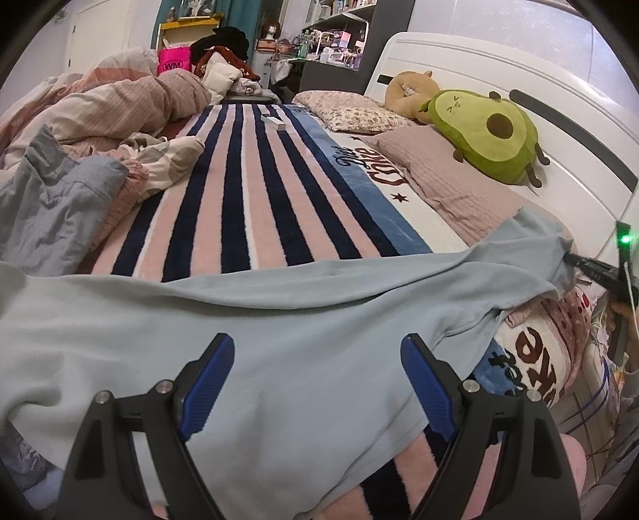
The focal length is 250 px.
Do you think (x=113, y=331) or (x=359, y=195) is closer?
(x=113, y=331)

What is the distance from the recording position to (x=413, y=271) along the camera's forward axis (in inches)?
10.84

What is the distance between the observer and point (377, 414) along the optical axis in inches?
6.35

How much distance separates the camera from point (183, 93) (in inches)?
21.76

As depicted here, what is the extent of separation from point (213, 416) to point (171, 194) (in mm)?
339

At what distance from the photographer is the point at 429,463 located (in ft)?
0.445

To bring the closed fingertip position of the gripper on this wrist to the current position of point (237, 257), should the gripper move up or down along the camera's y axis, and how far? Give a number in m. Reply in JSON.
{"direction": "up", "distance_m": 0.048}

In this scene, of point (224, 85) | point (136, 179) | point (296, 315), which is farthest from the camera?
point (224, 85)

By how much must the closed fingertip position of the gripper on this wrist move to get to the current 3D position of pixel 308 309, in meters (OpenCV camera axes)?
(-0.009, 0.003, 0.097)

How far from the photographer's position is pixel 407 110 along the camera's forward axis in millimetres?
792

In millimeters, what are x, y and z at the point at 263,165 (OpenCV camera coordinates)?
(-110, -212, 461)

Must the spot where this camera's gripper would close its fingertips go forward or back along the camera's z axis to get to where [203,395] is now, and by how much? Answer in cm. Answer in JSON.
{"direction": "back", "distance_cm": 5.5}

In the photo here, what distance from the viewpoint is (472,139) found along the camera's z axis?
505 mm

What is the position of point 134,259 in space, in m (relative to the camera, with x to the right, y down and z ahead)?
(-0.214, -0.011, 0.227)

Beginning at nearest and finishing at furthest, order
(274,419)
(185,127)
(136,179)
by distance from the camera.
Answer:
(274,419) < (136,179) < (185,127)

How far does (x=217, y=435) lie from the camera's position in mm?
131

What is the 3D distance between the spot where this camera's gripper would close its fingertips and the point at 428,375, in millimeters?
66

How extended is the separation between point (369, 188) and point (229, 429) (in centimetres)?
45.6

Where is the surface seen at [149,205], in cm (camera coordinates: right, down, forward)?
(-25.9, -9.9, 30.5)

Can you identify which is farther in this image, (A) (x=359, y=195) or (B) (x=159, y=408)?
(A) (x=359, y=195)

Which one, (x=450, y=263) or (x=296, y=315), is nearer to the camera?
(x=296, y=315)

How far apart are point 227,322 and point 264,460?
119mm

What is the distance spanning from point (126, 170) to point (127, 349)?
0.750ft

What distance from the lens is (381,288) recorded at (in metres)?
0.251

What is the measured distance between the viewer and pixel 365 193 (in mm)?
445

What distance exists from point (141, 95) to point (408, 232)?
726 millimetres

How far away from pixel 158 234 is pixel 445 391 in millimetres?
328
